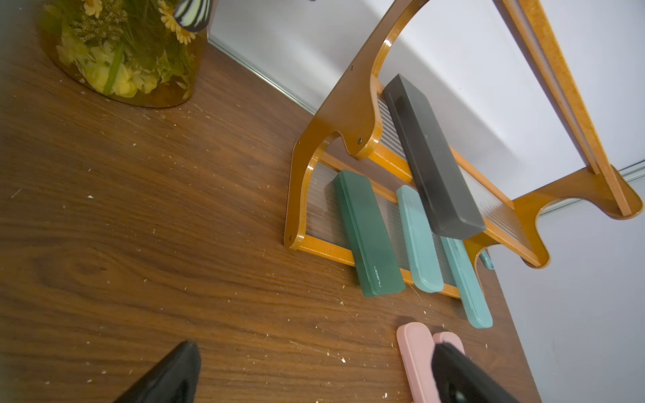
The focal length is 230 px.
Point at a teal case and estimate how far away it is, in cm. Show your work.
Pixel: (377, 265)
Edges: (349, 171), (385, 294)
Apparent size = sqrt((385 - 349)^2 + (294 - 171)^2) = 128 px
True size: about 19.3 cm
Depth = focal length * true size / apparent size = 230 * 19.3 / 128 = 34.7 cm
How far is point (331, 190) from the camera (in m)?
0.39
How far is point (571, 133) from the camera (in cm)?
27.4
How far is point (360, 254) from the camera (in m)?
0.33
